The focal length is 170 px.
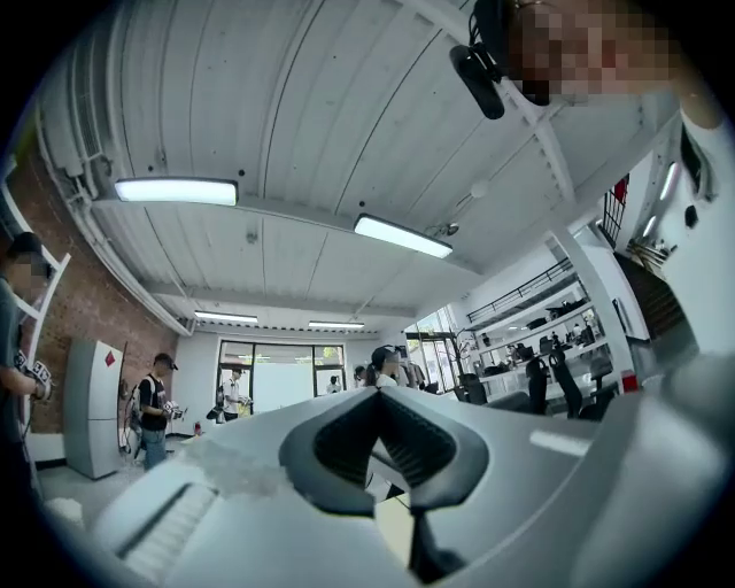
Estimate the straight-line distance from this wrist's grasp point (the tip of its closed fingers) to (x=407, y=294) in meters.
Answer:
3.137

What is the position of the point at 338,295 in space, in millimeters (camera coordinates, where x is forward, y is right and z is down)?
(2880, -548, -20)

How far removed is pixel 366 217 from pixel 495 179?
134.4 cm

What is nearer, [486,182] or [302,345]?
[486,182]

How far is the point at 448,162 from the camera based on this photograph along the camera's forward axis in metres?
1.153

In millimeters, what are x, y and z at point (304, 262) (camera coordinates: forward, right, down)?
(2044, -815, -428)

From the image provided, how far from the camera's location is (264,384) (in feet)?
10.993

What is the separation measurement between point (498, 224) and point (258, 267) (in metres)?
3.094

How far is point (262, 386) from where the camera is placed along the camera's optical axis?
3.303 metres

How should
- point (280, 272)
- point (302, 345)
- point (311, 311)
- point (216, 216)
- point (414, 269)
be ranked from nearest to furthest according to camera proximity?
point (216, 216)
point (280, 272)
point (414, 269)
point (311, 311)
point (302, 345)

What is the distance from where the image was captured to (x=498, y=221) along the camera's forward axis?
5.775ft

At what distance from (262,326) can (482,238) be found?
15.161 ft

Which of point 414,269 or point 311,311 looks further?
point 311,311

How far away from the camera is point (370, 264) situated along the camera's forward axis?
89.14 inches

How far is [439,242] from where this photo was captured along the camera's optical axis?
1.578 m

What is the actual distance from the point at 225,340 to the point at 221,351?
29.1 cm

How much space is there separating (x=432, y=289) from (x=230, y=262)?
3.218 metres

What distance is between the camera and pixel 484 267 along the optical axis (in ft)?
8.169

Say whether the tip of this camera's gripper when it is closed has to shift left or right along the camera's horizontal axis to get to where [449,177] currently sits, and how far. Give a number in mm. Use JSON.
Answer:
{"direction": "right", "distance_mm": 687}

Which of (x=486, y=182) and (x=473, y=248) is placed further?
(x=473, y=248)

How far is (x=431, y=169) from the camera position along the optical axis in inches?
47.63

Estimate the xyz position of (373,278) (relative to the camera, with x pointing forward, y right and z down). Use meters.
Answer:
(2.560, 0.045, -0.275)

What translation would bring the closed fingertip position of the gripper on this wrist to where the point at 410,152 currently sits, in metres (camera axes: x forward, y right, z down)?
(0.965, 0.294, -1.156)

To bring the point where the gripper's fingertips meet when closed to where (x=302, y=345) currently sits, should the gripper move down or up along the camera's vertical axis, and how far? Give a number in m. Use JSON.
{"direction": "down", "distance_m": 1.176}

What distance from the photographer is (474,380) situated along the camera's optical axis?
64.12 inches

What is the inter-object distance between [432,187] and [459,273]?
1798 mm

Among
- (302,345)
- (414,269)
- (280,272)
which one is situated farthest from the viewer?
(302,345)
